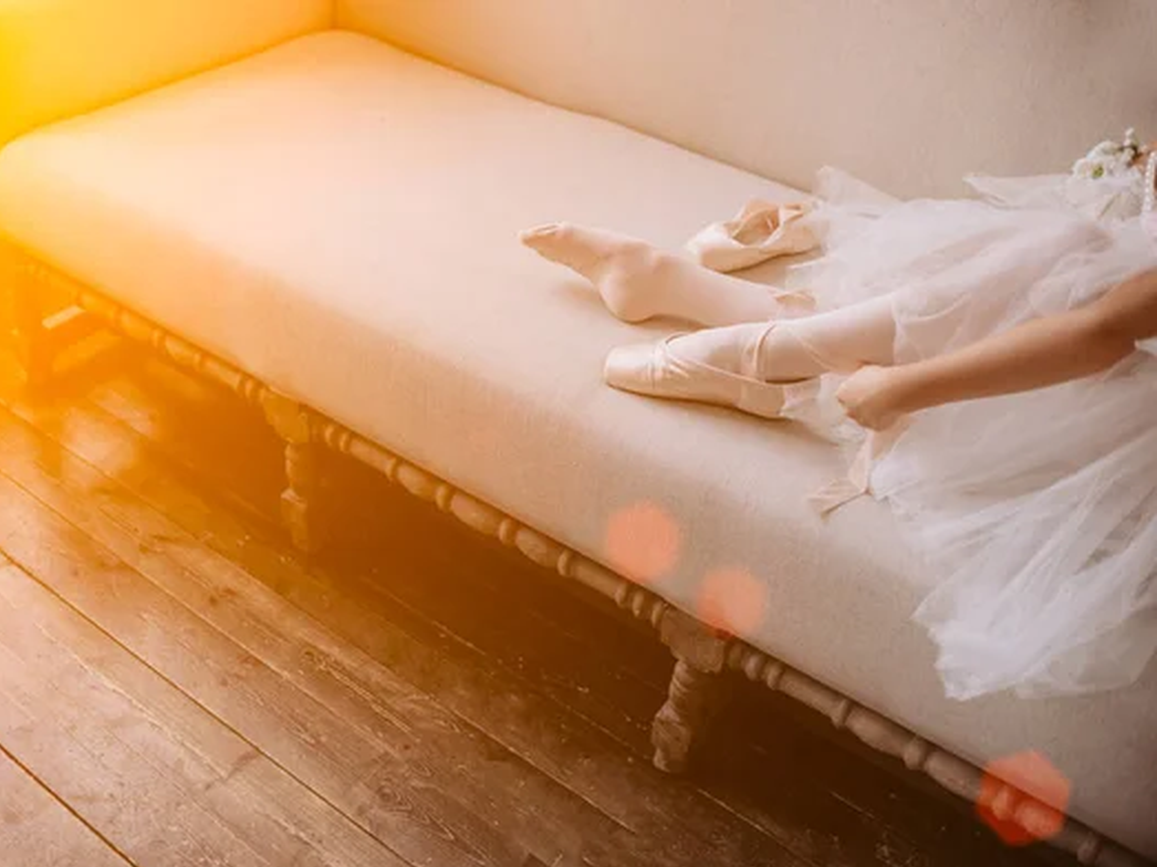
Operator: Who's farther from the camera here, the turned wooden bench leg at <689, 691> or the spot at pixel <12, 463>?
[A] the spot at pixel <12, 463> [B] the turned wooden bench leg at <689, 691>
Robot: A
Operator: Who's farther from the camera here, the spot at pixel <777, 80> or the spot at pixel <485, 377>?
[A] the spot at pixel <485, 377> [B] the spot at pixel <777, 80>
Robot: B
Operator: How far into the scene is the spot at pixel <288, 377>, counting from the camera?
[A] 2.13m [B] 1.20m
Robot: A
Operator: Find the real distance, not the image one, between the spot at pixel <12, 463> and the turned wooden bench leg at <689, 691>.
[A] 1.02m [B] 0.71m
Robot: A
